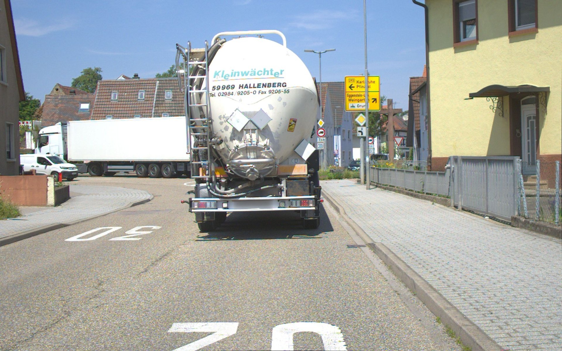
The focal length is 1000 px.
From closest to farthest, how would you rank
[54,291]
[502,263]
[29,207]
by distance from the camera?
1. [54,291]
2. [502,263]
3. [29,207]

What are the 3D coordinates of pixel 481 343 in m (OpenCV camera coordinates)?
(1.52, 1.29, 7.56)

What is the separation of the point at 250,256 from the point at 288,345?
7.50m

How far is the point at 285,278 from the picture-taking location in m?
12.7

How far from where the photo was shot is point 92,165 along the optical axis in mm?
72215

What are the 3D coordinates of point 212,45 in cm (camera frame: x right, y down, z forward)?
(-122, -229, 1823)

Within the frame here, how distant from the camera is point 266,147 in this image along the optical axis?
58.2 feet

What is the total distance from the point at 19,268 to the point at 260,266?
3425mm

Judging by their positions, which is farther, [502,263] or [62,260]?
[62,260]

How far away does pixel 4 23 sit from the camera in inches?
1393

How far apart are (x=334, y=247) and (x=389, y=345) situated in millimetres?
8909

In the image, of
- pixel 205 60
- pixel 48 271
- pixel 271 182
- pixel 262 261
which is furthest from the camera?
pixel 271 182

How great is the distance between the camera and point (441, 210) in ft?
79.5

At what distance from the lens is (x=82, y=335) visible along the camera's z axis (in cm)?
862

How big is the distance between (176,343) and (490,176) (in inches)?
560

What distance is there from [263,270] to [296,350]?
5571 millimetres

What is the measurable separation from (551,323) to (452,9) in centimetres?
2630

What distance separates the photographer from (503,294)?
9802 millimetres

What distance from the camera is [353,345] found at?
26.9 ft

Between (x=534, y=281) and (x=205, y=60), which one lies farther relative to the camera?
(x=205, y=60)

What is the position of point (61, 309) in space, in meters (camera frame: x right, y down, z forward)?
(-2.20, 1.38, 10.10)

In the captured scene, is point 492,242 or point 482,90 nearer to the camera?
point 492,242

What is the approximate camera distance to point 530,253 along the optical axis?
13.5 m
